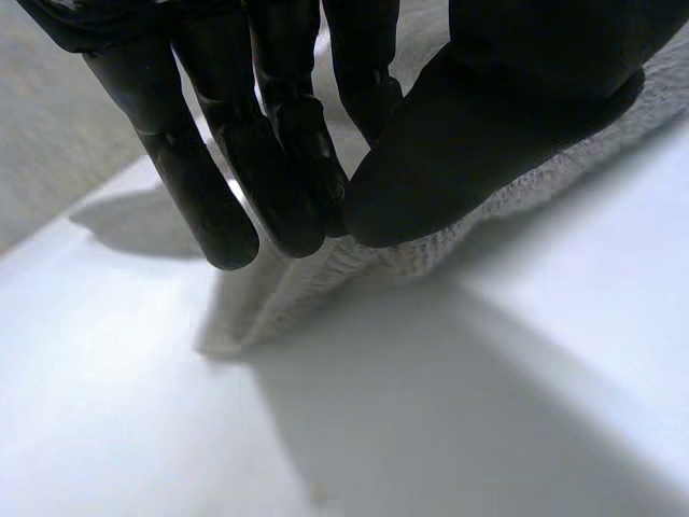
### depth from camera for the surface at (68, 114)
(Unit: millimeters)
540 millimeters.

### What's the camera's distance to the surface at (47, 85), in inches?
20.5 inches.

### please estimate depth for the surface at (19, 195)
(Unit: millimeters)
550 millimeters.

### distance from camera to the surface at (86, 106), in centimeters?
54.6 centimeters.

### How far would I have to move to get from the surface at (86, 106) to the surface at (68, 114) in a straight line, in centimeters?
2.5 centimeters.

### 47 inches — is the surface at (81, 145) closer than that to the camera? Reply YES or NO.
YES.

